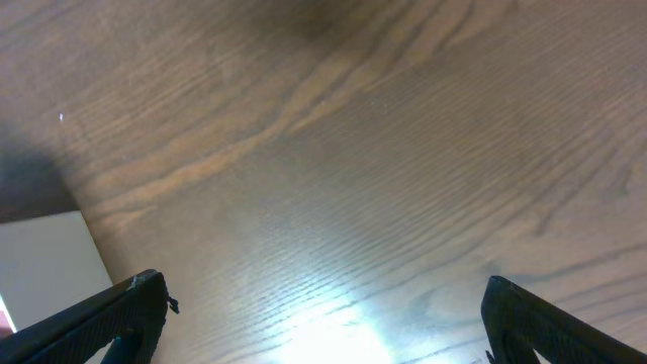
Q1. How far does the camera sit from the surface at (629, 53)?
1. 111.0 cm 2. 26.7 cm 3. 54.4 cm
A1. 2. 26.7 cm

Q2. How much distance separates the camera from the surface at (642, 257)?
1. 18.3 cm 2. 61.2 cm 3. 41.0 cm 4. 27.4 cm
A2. 4. 27.4 cm

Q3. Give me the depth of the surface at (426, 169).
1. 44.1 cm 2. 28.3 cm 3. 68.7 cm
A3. 2. 28.3 cm

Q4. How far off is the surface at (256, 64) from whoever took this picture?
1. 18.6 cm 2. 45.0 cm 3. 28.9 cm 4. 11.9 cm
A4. 3. 28.9 cm

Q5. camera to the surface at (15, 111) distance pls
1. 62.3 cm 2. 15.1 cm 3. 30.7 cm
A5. 3. 30.7 cm

